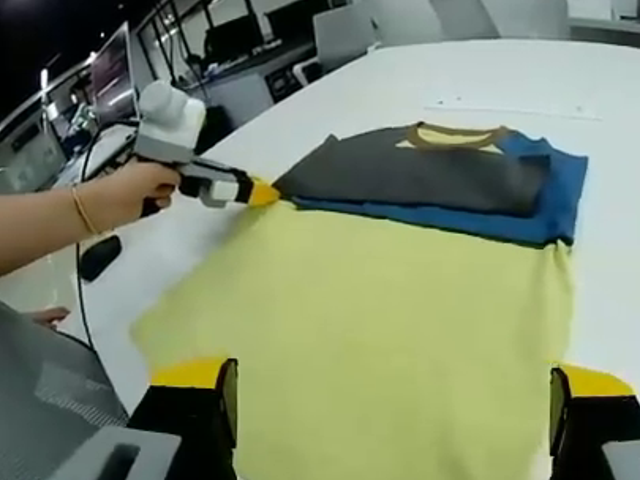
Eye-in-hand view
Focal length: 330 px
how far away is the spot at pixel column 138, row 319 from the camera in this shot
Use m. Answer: approx. 0.334 m
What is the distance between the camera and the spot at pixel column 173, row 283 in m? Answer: approx. 0.361 m
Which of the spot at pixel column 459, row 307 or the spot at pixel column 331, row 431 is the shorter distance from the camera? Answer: the spot at pixel column 331, row 431
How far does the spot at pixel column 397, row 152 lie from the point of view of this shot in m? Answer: approx. 0.394 m
